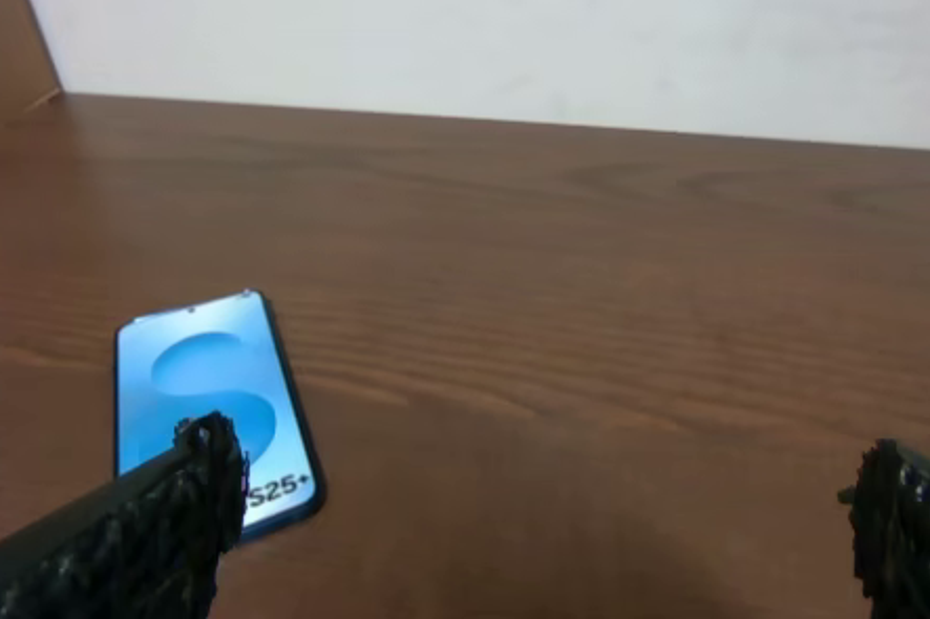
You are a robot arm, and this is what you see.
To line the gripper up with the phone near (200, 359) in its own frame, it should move 17.4 cm to the left and 13.0 cm down.
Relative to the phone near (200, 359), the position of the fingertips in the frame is lower.
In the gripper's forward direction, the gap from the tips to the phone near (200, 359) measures 20.8 cm.
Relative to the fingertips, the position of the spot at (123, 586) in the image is lower.
